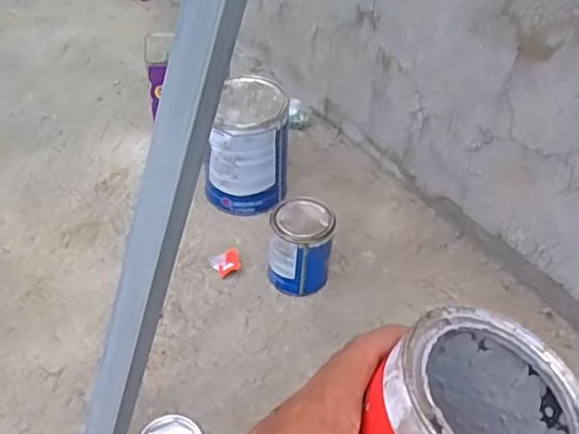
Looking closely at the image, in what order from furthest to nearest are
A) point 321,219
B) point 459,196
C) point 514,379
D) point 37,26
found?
point 37,26 > point 459,196 > point 321,219 > point 514,379

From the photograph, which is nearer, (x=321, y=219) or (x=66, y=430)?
(x=66, y=430)

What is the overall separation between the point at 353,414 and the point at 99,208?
0.918m

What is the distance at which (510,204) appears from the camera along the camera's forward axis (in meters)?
1.008

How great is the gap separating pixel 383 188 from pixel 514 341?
894 mm

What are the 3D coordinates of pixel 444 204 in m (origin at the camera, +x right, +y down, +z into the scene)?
(0.290, -0.023, 1.163)

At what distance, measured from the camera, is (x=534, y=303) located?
1.029m

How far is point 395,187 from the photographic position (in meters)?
1.215

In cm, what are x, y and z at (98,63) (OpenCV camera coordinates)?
(-46.0, -37.0, 145.4)

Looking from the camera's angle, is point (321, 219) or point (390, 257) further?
point (390, 257)

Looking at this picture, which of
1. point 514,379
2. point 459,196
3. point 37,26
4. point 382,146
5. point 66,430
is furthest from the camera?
point 37,26

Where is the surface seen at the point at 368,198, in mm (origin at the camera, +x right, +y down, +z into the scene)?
(154, -36, 1205)

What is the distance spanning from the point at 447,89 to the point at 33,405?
806 mm

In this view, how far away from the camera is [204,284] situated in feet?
3.383

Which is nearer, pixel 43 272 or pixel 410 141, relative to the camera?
pixel 43 272

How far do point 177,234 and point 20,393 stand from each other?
18.66 inches

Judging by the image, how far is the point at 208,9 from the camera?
1.548 ft

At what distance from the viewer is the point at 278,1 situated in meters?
1.337

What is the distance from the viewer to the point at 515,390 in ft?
1.171

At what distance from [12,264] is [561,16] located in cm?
92.1

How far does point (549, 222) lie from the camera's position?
3.147 feet

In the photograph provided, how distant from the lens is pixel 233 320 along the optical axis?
3.240 ft

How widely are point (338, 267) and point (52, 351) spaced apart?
19.19 inches
